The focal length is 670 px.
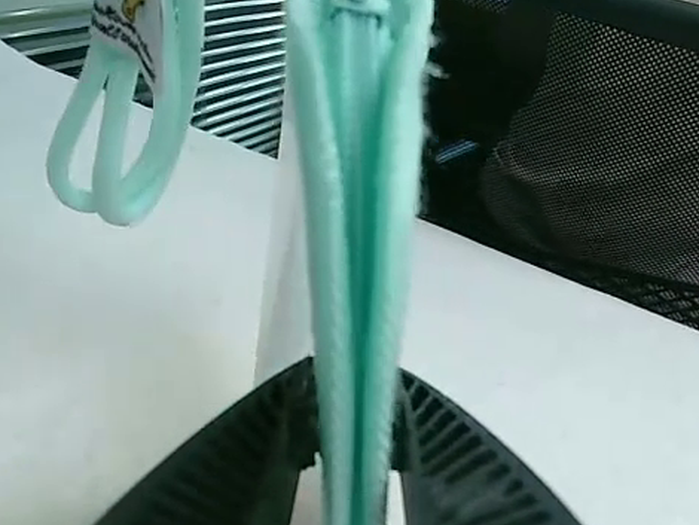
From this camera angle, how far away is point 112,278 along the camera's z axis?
1.139 ft

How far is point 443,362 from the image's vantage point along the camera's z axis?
1.091 feet

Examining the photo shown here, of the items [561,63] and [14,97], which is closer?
[14,97]

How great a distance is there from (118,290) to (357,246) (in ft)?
0.854

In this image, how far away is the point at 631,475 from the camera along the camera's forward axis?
293 millimetres

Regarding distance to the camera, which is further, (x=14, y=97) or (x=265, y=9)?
(x=265, y=9)

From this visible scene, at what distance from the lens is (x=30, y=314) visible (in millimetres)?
319

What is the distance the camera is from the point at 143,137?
0.467 meters

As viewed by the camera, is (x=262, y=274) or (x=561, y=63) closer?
(x=262, y=274)

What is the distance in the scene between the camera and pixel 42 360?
298 mm

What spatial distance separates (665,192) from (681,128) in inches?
2.66

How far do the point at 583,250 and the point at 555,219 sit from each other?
0.152 ft

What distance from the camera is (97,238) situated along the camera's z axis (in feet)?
1.216

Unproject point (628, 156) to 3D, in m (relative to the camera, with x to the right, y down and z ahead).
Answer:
(0.268, -0.101, 0.637)

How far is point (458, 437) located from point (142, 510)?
4.8 centimetres

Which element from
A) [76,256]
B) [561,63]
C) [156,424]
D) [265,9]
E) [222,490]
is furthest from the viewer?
[265,9]

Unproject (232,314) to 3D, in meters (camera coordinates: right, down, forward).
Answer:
(-0.058, 0.026, 0.338)

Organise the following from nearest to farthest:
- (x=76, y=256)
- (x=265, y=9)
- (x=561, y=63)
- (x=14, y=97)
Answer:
(x=76, y=256), (x=14, y=97), (x=561, y=63), (x=265, y=9)

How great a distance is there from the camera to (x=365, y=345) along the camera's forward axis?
0.357 ft

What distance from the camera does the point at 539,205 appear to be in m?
0.713

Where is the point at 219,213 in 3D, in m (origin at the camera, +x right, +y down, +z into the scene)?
(-0.078, -0.029, 0.407)

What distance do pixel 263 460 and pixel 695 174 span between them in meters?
0.624

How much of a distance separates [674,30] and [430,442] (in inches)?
21.72
